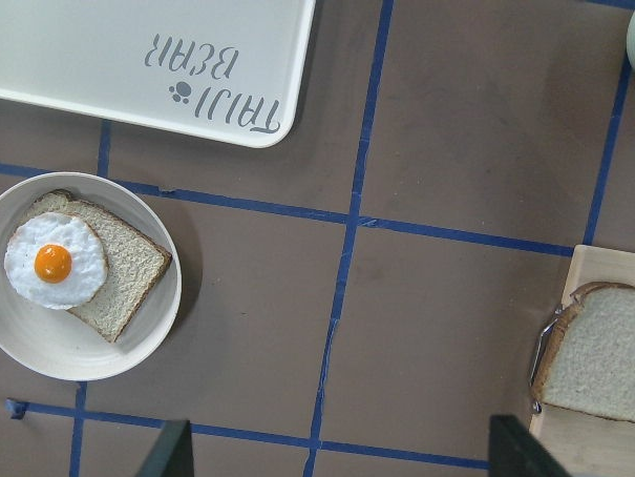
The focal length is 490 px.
1. How far does the arm still need to advance before the fingertips are even with the plate located at (48, 340)? I need it in millimetres. A rough figure will do.
318 millimetres
2. what sideways move puts the gripper in line with the plate located at (48, 340)? I need it in millimetres. A rough figure will do.
Left 264 millimetres
3. would 200 millimetres of forward travel leave the gripper short of the bread located at (587, 367)
Yes
4. Is the egg located at (55, 263) positioned less than 660 millimetres from the arm's fingertips?
Yes
5. If you want to line up with the bread located at (587, 367), is it a left or a right move?
Right
